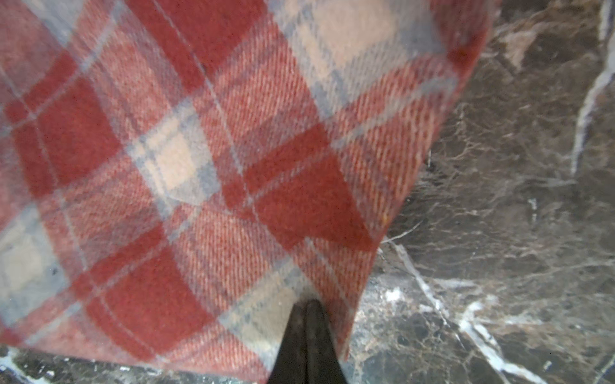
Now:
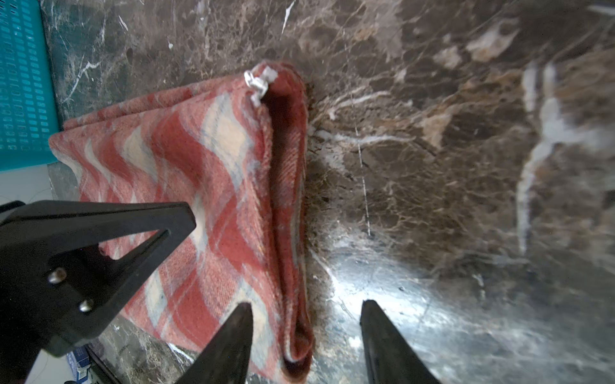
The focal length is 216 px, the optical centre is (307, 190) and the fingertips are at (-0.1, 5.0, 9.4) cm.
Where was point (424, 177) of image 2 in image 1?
[499, 99]
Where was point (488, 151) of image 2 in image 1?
[562, 75]
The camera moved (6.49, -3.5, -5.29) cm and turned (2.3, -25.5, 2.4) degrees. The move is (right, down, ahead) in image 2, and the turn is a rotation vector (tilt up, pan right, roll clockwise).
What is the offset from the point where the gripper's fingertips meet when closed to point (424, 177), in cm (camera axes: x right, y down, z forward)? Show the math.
In image 1: (499, 99)
Lens distortion: small
Without the rotation = (499, 99) rotated by (-2.3, 25.5, -2.4) degrees = (794, 16)
Parallax in x = 794 - 424 = 370 px
Pixels from centre = 794 - 307 = 487 px
Depth = (focal length × move right - pixels from centre × move ahead) / parallax = (216 × 6.49 - 487 × (-5.29)) / 370 = (1401.84 - (-2576.23)) / 370 = 3978.07 / 370 = 10.8 cm
Right of the camera = (x - centre x) × depth / focal length = (424 - 307) × 10.8 / 216 = 5.9 cm
Down from the camera = (y - centre y) × depth / focal length = (177 - 190) × 10.8 / 216 = -0.7 cm
From the fingertips = (right, down, depth) - fingertips = (5.9, -0.7, 10.8) - (-0.1, 5.0, 9.4) = (6.0, -5.7, 1.4) cm
Between the fingers? no
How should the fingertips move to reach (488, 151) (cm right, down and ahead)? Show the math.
In image 1: (562, 75)
Lens distortion: small
Without the rotation = (562, 75) rotated by (-2.3, 25.5, -2.4) degrees = (1067, -98)
Parallax in x = 1067 - 488 = 579 px
Pixels from centre = 1067 - 307 = 760 px
Depth = (focal length × move right - pixels from centre × move ahead) / parallax = (216 × 6.49 - 760 × (-5.29)) / 579 = (1401.84 - (-4020.4)) / 579 = 5422.24 / 579 = 9.4 cm
Right of the camera = (x - centre x) × depth / focal length = (488 - 307) × 9.4 / 216 = 7.9 cm
Down from the camera = (y - centre y) × depth / focal length = (151 - 190) × 9.4 / 216 = -1.7 cm
From the fingertips = (right, down, depth) - fingertips = (7.9, -1.7, 9.4) - (-0.1, 5.0, 9.4) = (8.0, -6.7, 0.0) cm
Between the fingers? no
